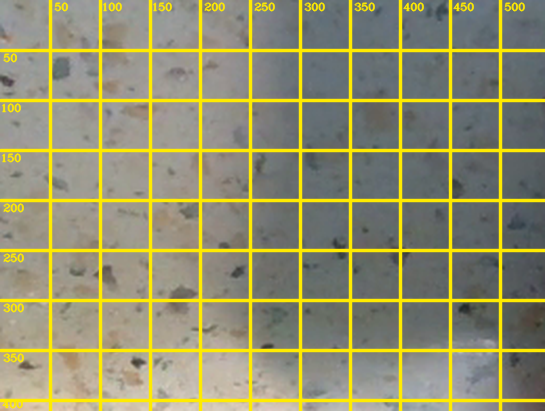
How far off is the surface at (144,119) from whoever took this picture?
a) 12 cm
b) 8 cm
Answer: b
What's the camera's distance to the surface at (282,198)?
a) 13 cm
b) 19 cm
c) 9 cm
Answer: c
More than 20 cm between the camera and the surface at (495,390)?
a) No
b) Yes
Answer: a
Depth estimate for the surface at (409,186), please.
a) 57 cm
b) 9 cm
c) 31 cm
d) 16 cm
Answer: b
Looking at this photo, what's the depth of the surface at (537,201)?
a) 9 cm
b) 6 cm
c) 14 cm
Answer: a
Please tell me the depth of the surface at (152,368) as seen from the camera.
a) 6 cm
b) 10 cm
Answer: b
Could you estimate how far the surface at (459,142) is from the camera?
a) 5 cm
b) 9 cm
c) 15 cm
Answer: b
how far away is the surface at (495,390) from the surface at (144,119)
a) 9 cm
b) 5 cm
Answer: b
